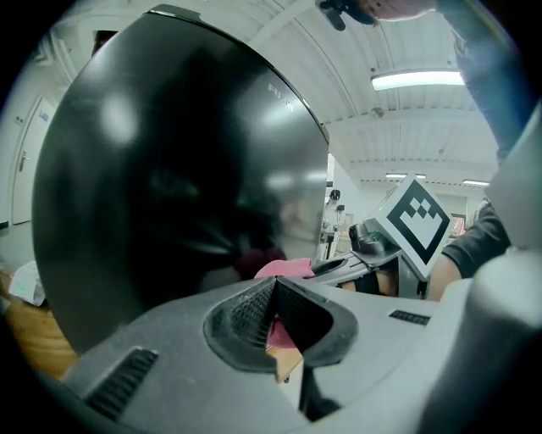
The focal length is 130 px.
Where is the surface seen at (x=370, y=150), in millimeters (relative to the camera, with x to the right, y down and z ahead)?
(2391, -1557, 2576)

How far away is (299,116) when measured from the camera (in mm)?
185

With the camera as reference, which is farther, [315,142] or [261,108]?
[315,142]

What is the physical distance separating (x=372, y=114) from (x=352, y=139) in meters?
1.27

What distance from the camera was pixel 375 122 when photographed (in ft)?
4.92

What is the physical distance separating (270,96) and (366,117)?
101.37 inches

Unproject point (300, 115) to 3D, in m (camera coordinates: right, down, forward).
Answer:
(0.043, -0.166, 0.186)

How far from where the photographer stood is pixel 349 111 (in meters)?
1.67

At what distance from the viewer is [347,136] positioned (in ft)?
7.78

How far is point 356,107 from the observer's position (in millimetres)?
1531

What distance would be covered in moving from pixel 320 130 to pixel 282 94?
0.14 metres

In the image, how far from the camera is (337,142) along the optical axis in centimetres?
254.5

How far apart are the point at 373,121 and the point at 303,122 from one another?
2437 millimetres

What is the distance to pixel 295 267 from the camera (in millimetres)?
136

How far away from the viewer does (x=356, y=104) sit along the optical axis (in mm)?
1474

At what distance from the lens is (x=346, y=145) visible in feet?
8.80

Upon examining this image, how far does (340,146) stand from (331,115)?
0.96 metres

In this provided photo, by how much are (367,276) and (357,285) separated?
0.039ft

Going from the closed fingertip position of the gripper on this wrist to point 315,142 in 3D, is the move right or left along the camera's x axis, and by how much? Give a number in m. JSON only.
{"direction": "right", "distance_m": 0.077}

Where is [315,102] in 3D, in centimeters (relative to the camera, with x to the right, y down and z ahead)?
(68.0, -183.5, 169.9)

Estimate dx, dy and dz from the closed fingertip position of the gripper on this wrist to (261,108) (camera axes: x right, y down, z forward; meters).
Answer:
(-0.024, -0.179, 0.019)
